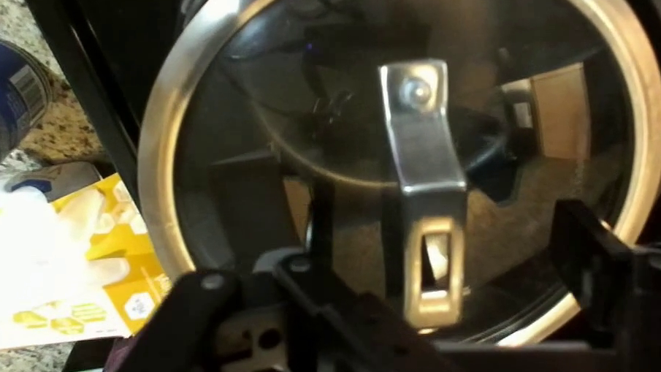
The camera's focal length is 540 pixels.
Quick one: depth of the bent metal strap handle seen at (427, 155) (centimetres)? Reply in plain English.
The depth of the bent metal strap handle seen at (427, 155) is 14.5cm.
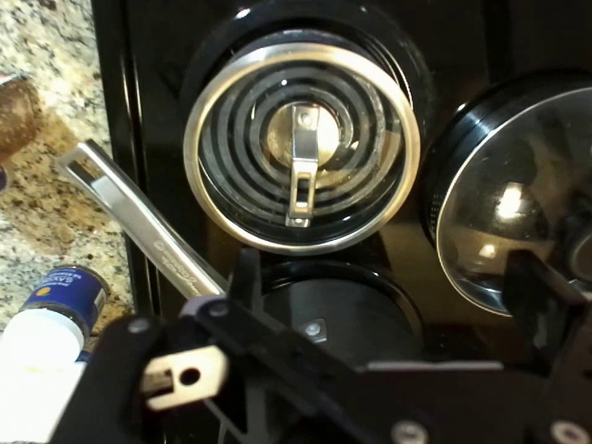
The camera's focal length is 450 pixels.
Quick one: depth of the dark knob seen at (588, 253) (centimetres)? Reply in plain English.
The depth of the dark knob seen at (588, 253) is 31.7cm.
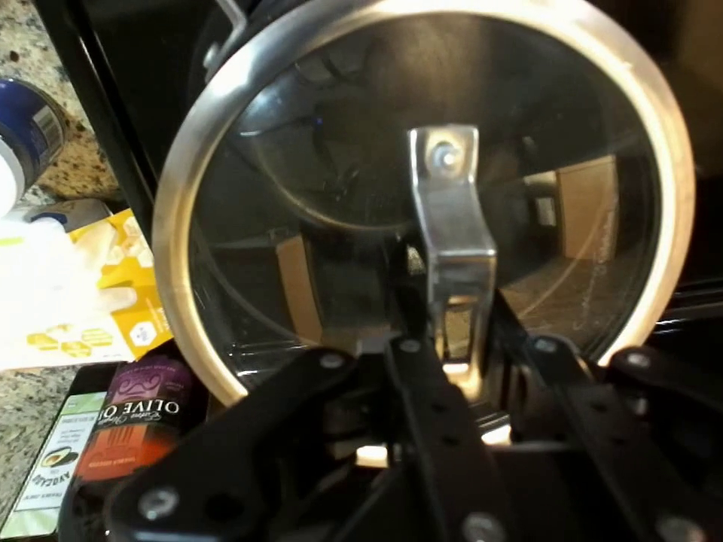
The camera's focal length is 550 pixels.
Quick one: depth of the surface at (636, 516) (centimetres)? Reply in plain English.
The depth of the surface at (636, 516) is 7.3cm.
